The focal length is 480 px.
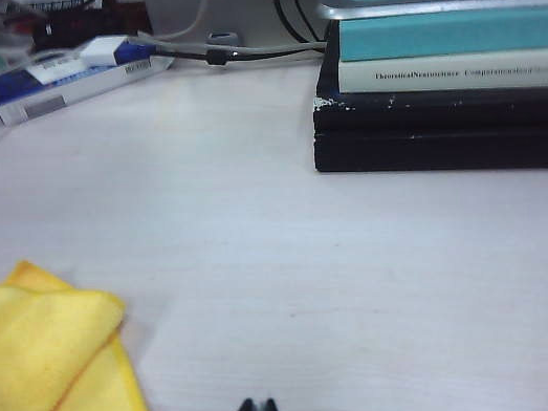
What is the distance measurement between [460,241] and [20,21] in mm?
642

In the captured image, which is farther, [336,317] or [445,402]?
[336,317]

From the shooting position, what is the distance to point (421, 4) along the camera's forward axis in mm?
334

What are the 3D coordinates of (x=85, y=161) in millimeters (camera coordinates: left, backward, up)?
(165, -431, 38)

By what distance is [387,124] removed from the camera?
1.131ft

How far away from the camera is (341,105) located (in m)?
0.349

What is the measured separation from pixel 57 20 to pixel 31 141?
247 millimetres

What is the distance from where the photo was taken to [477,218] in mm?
300

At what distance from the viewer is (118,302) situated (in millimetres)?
261

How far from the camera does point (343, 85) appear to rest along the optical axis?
359mm

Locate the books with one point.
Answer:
[475, 85]

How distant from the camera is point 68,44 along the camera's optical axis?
2.038 ft

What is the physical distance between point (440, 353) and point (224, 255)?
143mm

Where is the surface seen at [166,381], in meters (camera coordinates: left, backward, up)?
(0.053, -0.235, -0.086)

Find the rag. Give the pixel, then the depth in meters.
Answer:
(36, 372), 0.223 meters

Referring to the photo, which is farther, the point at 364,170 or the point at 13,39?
the point at 13,39

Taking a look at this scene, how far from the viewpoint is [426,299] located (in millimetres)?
253

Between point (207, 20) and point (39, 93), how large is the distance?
0.694 feet

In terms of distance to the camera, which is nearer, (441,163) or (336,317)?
(336,317)
